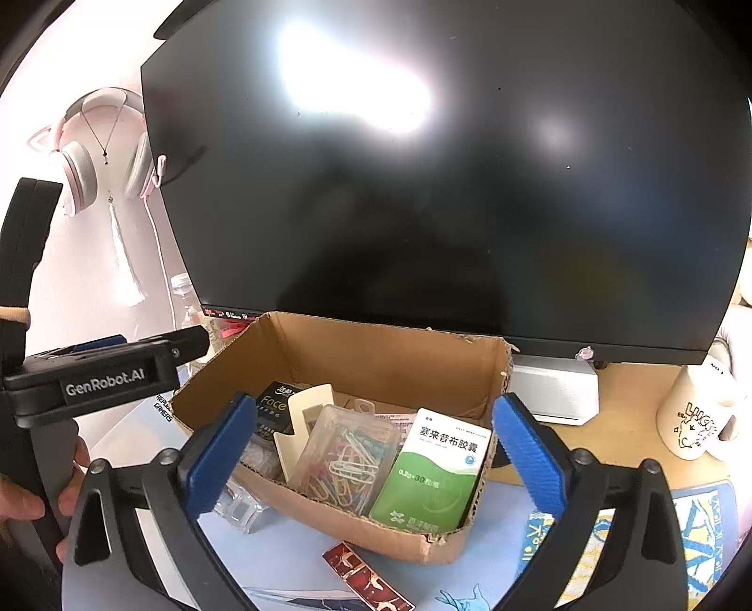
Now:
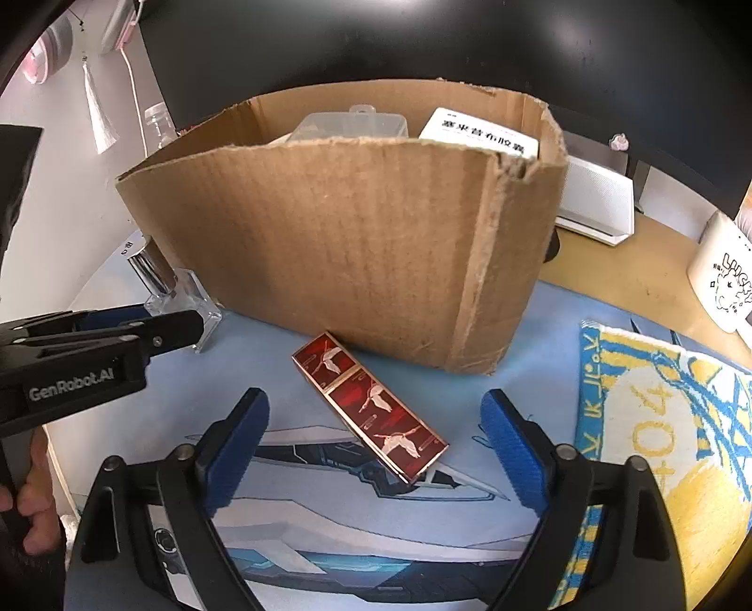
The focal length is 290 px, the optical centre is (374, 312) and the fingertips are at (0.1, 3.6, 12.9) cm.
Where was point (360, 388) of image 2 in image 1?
[364, 577]
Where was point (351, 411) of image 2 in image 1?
[358, 589]
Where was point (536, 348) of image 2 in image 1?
[488, 539]
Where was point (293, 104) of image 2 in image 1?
[309, 331]
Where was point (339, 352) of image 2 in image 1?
[352, 555]
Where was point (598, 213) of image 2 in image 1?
[565, 408]
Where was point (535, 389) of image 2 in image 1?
[483, 568]
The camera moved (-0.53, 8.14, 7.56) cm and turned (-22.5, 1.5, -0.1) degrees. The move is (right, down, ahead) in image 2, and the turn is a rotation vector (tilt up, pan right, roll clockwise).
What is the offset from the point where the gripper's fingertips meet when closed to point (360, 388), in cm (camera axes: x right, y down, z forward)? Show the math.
In image 1: (364, 577)
Lens distortion: too large to triangulate
Estimated depth ≈ 11.3 cm
Right of the camera = (x - centre x) * depth / focal length = (360 - 374) * 11.3 / 290 = -0.5 cm
Down from the camera = (y - centre y) * depth / focal length = (388 - 312) * 11.3 / 290 = 3.0 cm
From the fingertips = (right, down, depth) - fingertips = (-0.5, 3.0, 11.3) - (0.1, 3.6, 12.9) = (-0.6, -0.6, -1.6) cm
Is that point where the fingertips would close? yes
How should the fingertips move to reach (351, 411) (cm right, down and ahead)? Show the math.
In image 1: (358, 589)
Lens distortion: too large to triangulate
Estimated depth ≈ 10.7 cm
Right of the camera ≈ -0.9 cm
Down from the camera ≈ 3.8 cm
From the fingertips = (right, down, depth) - fingertips = (-0.9, 3.8, 10.7) - (0.1, 3.6, 12.9) = (-1.0, 0.2, -2.2) cm
Is that point where the fingertips would close? yes
